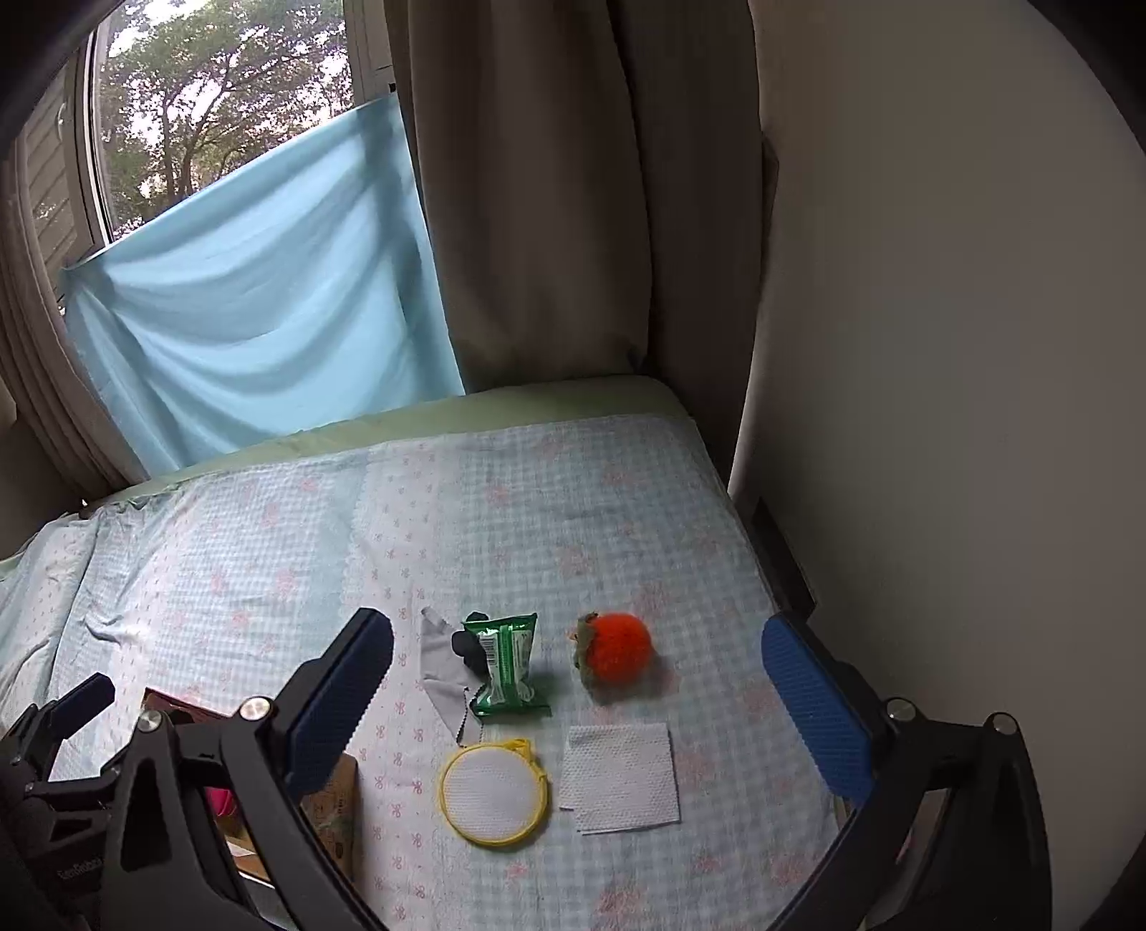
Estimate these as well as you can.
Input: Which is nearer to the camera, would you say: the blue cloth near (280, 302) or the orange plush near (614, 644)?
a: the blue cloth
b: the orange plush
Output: b: the orange plush
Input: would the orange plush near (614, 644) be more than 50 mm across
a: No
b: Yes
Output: b: Yes
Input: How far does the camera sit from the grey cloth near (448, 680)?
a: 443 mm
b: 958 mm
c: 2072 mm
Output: a: 443 mm
